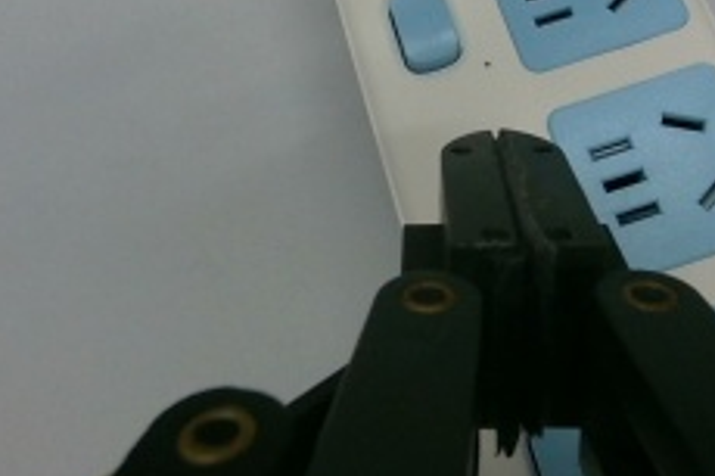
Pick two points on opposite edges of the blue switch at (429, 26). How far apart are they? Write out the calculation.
True size ≈ 1.2 cm
Opposite edges: (396, 38), (452, 19)
Size in pixels = √((452 − 396)² + (38 − 19)²) = 59 px
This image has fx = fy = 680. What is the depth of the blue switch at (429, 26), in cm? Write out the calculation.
Depth = focal length × true size ÷ size in pixels = 680 × 1.2 ÷ 59 = 13.8 cm
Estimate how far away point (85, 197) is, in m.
0.162
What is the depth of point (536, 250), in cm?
7.5
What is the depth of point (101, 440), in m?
0.141
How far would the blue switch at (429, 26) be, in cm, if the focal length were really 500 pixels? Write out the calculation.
Depth = focal length × true size ÷ size in pixels = 500 × 1.2 ÷ 59 = 10.2 cm
